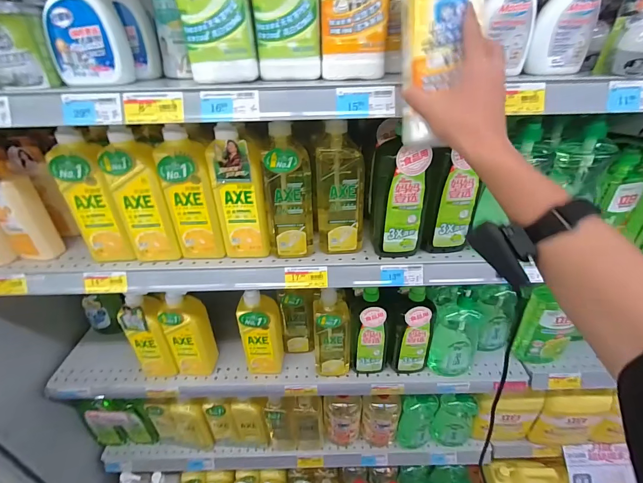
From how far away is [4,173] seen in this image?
1.858ft

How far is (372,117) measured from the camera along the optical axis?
453 millimetres

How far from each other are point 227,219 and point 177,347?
38.0 cm

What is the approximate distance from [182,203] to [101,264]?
21.0 cm

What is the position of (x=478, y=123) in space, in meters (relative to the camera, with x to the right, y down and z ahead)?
(0.161, -0.121, 0.340)

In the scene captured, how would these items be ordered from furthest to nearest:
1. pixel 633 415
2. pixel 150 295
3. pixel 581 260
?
pixel 150 295, pixel 581 260, pixel 633 415

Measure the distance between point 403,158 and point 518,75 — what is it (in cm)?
19.1

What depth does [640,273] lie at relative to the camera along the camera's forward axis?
26.3cm

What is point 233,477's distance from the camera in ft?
3.453

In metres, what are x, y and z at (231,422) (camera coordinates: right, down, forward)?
(-0.251, 0.502, 0.922)

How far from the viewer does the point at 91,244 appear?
0.598 meters

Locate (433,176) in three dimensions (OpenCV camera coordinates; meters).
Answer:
(0.185, -0.107, 0.549)

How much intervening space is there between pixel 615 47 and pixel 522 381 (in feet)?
2.308

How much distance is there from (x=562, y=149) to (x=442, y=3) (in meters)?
0.368

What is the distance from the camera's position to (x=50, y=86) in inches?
17.84

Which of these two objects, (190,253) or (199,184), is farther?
(190,253)

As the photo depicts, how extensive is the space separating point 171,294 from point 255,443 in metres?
0.589

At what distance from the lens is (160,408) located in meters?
0.928

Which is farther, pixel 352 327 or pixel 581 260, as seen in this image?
pixel 352 327

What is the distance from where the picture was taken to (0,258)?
2.070 ft

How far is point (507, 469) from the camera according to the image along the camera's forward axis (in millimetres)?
995

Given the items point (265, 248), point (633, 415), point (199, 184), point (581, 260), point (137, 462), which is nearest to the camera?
point (633, 415)

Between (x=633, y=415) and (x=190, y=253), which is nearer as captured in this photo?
(x=633, y=415)
